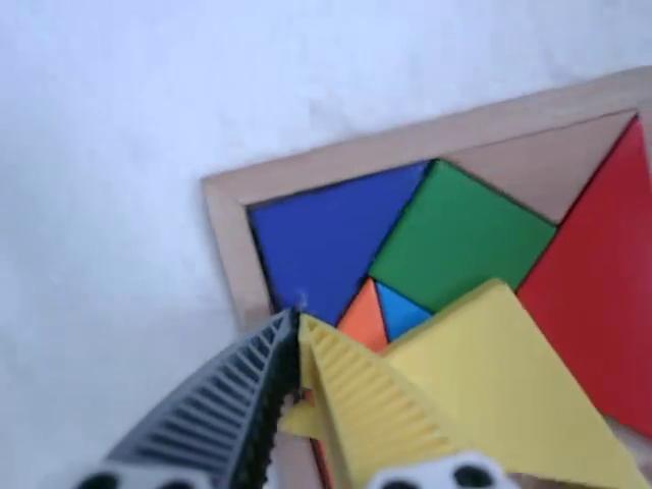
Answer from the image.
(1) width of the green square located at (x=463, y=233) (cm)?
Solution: Somewhere near 3.4 centimeters.
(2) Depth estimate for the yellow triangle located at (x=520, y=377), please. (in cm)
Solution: It's roughly 11.2 centimeters from the lens.
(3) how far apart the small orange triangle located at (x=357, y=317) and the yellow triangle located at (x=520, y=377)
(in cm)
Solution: That's roughly 4.2 centimeters.
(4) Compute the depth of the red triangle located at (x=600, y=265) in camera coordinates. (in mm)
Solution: Maybe 117 millimeters.
